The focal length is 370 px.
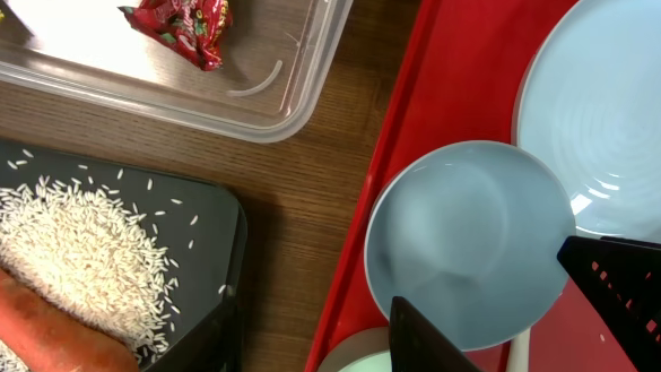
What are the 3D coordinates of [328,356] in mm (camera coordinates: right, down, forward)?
(-2, 116, 247)

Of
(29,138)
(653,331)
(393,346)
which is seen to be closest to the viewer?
(393,346)

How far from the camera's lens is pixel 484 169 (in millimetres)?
231

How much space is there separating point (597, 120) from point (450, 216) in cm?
11.6

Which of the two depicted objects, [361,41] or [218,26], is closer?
[218,26]

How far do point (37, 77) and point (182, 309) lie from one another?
0.16 m

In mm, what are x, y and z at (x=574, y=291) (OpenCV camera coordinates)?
(175, 75, 266)

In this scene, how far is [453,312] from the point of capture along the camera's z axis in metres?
0.23

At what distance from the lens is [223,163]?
0.750 feet

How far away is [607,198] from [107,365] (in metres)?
0.34

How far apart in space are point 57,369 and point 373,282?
185 mm

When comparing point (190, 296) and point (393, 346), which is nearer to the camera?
point (393, 346)

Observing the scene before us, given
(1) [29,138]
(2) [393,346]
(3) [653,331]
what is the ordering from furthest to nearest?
(1) [29,138] → (3) [653,331] → (2) [393,346]

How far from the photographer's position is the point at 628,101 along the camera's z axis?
24.6cm

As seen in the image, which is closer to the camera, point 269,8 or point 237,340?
point 237,340

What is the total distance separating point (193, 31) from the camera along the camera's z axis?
0.18m

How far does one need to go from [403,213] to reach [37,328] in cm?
22.9

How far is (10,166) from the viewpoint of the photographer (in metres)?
0.21

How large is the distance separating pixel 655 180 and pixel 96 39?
373 millimetres

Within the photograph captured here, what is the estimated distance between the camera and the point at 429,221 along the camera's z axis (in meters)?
0.24

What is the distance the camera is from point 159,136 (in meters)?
0.22

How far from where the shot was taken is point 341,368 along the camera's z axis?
0.21 m

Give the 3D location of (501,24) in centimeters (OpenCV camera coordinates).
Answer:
(10.7, -10.2, 23.3)
